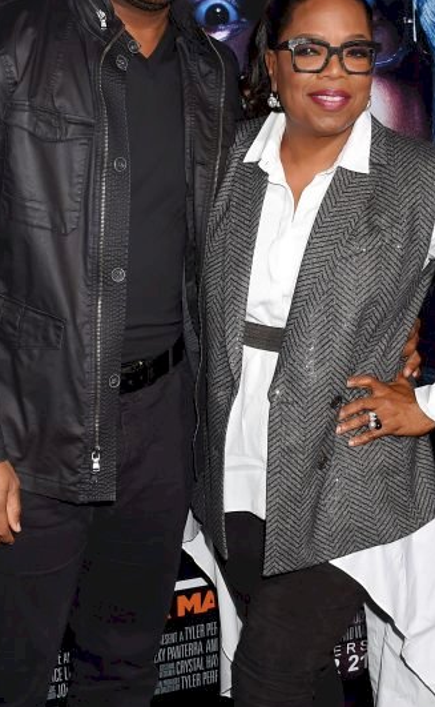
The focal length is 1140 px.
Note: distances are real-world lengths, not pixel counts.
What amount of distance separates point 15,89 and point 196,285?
481 millimetres

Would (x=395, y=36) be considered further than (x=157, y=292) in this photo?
Yes

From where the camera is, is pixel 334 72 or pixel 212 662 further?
pixel 212 662

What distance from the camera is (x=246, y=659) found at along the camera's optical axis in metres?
2.00

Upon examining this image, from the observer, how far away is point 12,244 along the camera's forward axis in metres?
1.95

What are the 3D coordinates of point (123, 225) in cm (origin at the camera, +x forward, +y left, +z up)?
(194, 16, 21)

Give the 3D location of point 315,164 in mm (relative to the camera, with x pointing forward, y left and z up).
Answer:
(1958, -165, 317)

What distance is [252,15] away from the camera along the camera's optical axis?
2.62 m

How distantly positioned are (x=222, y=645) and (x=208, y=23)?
1364 mm

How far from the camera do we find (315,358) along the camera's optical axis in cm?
189

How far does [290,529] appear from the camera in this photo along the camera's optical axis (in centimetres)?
192

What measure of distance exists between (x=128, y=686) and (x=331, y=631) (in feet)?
1.63

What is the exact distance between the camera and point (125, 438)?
207 centimetres

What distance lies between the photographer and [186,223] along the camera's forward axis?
6.83 feet

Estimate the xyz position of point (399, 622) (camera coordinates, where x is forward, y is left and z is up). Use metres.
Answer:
(2.12, -0.34, -0.50)

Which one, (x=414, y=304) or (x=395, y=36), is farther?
(x=395, y=36)

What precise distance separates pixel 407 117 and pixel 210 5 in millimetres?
590

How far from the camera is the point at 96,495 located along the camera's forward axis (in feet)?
6.53

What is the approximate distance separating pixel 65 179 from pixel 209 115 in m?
0.33

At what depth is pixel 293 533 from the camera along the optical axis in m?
1.92

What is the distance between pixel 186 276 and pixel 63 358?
0.31m
